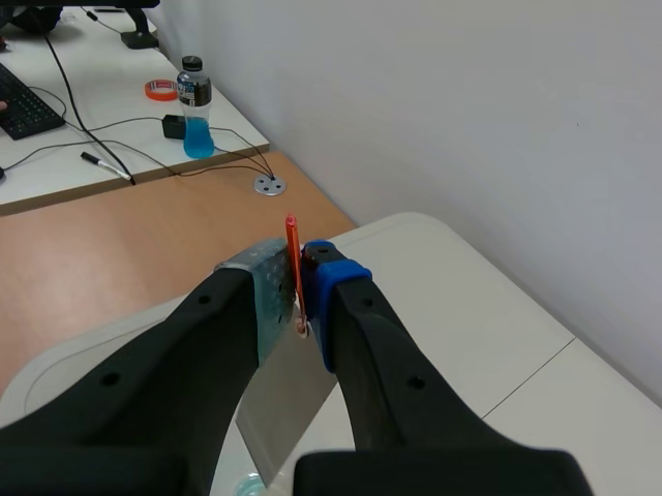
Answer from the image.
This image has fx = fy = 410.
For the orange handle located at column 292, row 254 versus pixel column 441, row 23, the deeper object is pixel column 441, row 23.
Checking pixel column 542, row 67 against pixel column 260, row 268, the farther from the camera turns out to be pixel column 542, row 67.
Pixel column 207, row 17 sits 111.0 cm from the camera.
